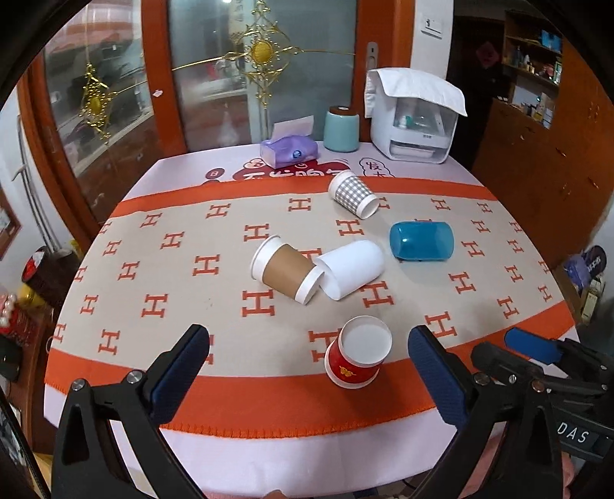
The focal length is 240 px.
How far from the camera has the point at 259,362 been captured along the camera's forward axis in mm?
270

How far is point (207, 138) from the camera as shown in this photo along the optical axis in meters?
0.713

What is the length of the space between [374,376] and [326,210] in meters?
0.326

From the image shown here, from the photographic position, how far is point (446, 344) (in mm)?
279

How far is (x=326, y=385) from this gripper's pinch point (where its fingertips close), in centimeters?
16.8

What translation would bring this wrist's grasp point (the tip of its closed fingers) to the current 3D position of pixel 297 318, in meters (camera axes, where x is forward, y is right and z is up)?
(0.181, -0.011, -0.044)

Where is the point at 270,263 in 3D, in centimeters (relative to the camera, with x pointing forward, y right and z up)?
(29.7, -4.5, -0.4)

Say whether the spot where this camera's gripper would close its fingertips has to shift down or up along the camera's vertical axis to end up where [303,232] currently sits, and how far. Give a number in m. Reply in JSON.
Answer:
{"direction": "up", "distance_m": 0.084}

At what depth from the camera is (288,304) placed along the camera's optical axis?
327mm

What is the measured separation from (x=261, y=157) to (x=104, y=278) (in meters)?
0.513

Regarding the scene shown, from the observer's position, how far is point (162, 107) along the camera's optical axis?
56.1cm

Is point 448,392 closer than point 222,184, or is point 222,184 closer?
point 448,392

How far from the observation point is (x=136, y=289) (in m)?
0.331

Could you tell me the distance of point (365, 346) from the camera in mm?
212

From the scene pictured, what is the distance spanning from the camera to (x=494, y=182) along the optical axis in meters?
1.563

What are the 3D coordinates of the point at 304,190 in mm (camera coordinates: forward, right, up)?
(517, -3, 157)

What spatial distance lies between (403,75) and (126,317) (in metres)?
0.829

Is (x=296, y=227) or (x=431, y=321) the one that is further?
(x=296, y=227)

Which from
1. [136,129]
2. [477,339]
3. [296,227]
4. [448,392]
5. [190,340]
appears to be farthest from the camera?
[136,129]

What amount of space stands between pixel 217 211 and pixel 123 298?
26.0cm

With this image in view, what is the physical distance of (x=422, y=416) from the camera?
0.711 ft

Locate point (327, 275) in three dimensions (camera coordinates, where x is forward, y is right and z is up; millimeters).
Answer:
(308, 29, -19)

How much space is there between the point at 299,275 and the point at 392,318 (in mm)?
145

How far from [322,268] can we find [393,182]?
380 millimetres

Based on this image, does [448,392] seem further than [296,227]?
No

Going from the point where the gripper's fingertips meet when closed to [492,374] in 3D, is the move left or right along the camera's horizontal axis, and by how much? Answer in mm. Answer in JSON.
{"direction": "right", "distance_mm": 113}

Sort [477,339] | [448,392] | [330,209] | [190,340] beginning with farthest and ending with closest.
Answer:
[330,209] → [477,339] → [190,340] → [448,392]
